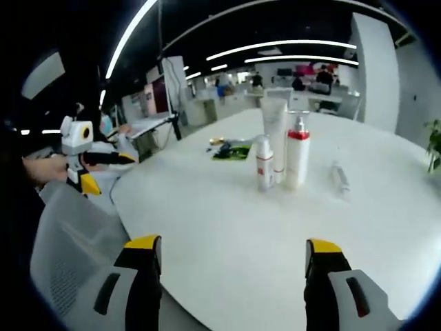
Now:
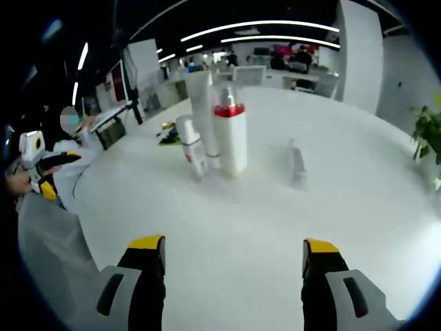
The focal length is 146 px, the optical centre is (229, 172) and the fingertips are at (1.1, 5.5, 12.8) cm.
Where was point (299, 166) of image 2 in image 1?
[343, 181]
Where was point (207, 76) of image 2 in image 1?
[284, 104]
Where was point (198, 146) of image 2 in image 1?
[271, 162]
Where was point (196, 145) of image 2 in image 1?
[270, 161]
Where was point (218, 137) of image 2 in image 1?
[287, 155]
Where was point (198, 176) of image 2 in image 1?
[264, 188]
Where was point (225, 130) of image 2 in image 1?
[295, 150]
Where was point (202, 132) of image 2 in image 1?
[274, 150]
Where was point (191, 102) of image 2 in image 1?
[264, 124]
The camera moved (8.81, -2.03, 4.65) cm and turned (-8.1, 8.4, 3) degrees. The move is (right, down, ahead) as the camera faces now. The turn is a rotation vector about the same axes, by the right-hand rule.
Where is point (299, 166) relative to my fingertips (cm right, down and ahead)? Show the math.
Match in image 1: (343, 181)
Lens distortion: too large to triangulate
Depth by eye ≈ 23.2 cm
Right of the camera ≈ 12.1 cm
Down from the camera ≈ -1.2 cm
Offset = (right, down, depth) - fingertips = (12.1, -1.2, 23.2) - (1.1, 5.5, 12.8) = (11.0, -6.7, 10.4) cm
Would the fingertips close on that exact spot? no
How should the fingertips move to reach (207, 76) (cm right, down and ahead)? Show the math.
Match in image 1: (284, 104)
Lens distortion: too large to triangulate
Depth by eye ≈ 17.1 cm
Right of the camera ≈ -3.0 cm
Down from the camera ≈ -13.6 cm
Offset = (right, down, depth) - fingertips = (-3.0, -13.6, 17.1) - (1.1, 5.5, 12.8) = (-4.1, -19.1, 4.3) cm
Would the fingertips close on that exact spot? no
